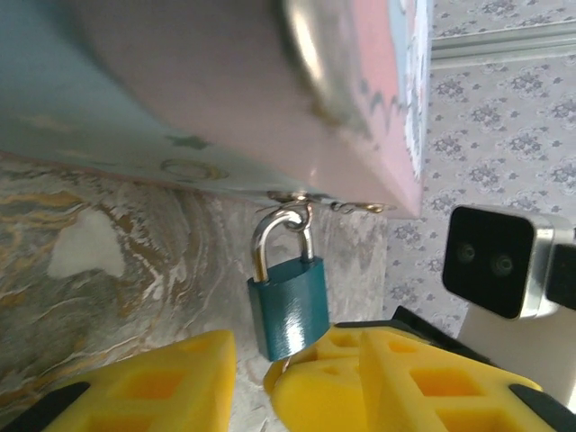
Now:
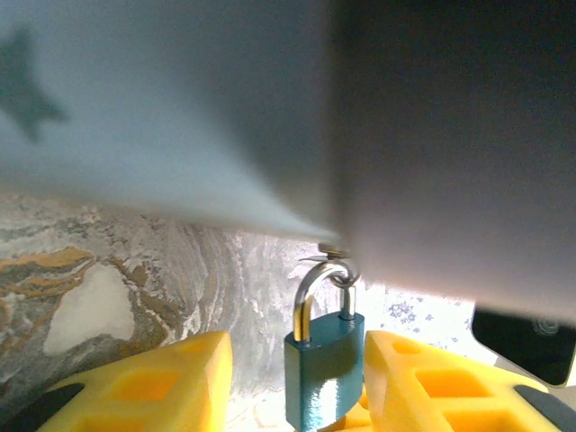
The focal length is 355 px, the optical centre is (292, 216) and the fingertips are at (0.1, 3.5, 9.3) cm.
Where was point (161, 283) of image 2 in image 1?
[146, 232]
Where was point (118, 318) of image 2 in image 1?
[109, 257]
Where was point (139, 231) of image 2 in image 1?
[123, 185]
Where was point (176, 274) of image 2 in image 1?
[160, 227]
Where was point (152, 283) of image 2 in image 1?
[138, 232]
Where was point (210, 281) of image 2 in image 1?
[193, 237]
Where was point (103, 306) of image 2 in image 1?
[95, 245]
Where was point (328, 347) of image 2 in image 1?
[287, 284]
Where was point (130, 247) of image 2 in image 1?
[115, 197]
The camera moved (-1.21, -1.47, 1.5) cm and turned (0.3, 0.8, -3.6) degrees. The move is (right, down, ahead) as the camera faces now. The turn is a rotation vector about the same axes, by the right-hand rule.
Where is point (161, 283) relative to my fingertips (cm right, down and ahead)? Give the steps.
In image 1: (146, 232)
Lens distortion: small
With the camera's turn undone = (146, 232) rotated by (-0.3, -0.8, 3.6) degrees = (139, 225)
Shift in y = 225 - 283 = -58 px
Pixels from centre = 225 - 216 = 9 px
Depth = (focal length * move down - pixels from centre * move ahead) / shift = (355 * (-1.47) - 9 * 1.5) / (-58) = (-521.85 - 13.5) / (-58) = -535.35 / (-58) = 9.2 cm
Right of the camera = (x - centre x) * depth / focal length = (161 - 292) * 9.2 / 355 = -3.4 cm
Down from the camera = (y - centre y) * depth / focal length = (283 - 216) * 9.2 / 355 = 1.7 cm
Offset = (right, down, depth) - fingertips = (-3.4, 1.7, 9.2) - (0.1, 3.5, 9.3) = (-3.5, -1.8, -0.1) cm
If I closed now, would that point be between the fingertips? maybe
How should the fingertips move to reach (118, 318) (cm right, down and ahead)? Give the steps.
In image 1: (109, 257)
Lens distortion: small
With the camera's turn undone = (109, 257) rotated by (-0.3, -0.8, 3.6) degrees = (100, 247)
Shift in y = 247 - 318 = -71 px
Pixels from centre = 247 - 216 = 31 px
Depth = (focal length * move down - pixels from centre * move ahead) / shift = (355 * (-1.47) - 31 * 1.5) / (-71) = (-521.85 - 46.5) / (-71) = -568.35 / (-71) = 8.0 cm
Right of the camera = (x - centre x) * depth / focal length = (118 - 292) * 8.0 / 355 = -3.9 cm
Down from the camera = (y - centre y) * depth / focal length = (318 - 216) * 8.0 / 355 = 2.3 cm
Offset = (right, down, depth) - fingertips = (-3.9, 2.3, 8.0) - (0.1, 3.5, 9.3) = (-4.0, -1.2, -1.3) cm
If I closed now, would that point be between the fingertips? maybe
